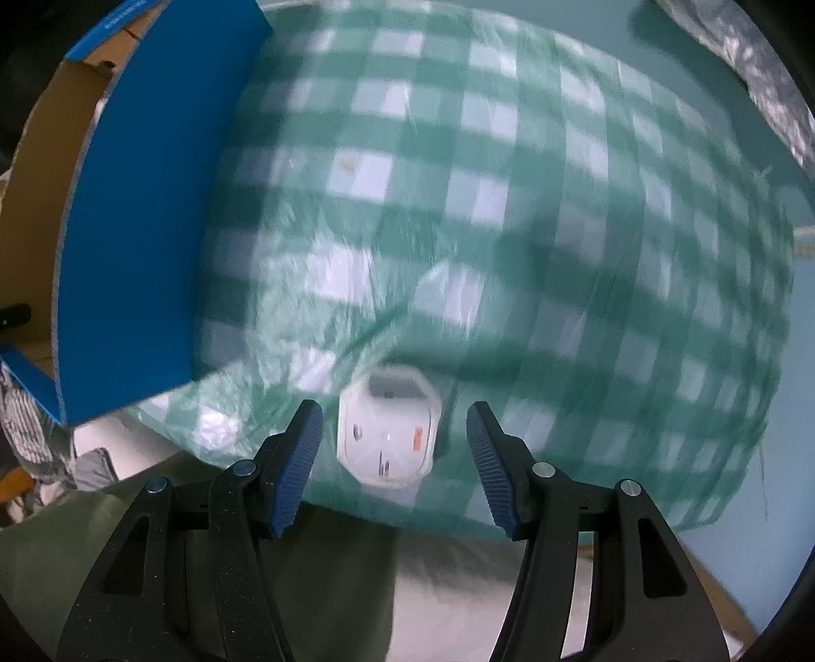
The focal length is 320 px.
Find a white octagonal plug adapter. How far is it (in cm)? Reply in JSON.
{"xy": [389, 425], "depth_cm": 15.9}
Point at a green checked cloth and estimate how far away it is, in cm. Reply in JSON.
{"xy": [509, 229], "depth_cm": 16.5}
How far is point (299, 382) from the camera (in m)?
0.182
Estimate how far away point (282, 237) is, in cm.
17.7
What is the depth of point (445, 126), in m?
0.162
